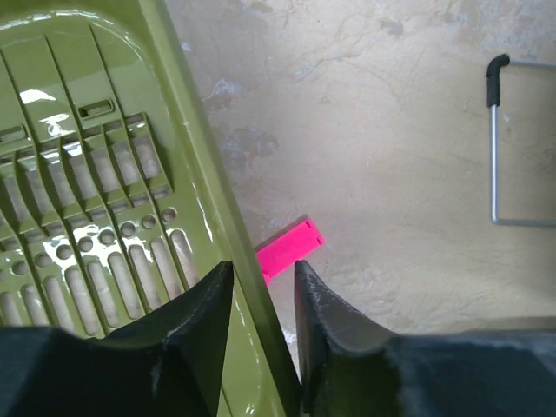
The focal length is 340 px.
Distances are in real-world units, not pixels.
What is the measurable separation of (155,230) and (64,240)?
61 mm

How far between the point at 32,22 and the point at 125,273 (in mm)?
184

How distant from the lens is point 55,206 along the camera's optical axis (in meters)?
0.229

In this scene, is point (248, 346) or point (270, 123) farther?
point (270, 123)

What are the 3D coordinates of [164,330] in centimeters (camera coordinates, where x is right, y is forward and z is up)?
(-2.6, 7.4, -2.6)

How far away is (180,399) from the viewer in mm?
60

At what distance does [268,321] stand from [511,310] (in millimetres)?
293

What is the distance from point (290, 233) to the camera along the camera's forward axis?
28.1 centimetres

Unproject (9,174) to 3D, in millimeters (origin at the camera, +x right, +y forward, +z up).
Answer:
(-186, 227, 25)

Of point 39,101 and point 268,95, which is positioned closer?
point 39,101

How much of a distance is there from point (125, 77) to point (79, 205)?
0.096 m

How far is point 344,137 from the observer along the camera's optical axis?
0.293 meters

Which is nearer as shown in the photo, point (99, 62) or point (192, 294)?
point (192, 294)

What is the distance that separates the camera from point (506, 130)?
310mm

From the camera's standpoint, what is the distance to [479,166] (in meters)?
0.307

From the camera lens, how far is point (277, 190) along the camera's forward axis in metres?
0.283

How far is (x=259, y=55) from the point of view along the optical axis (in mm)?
284
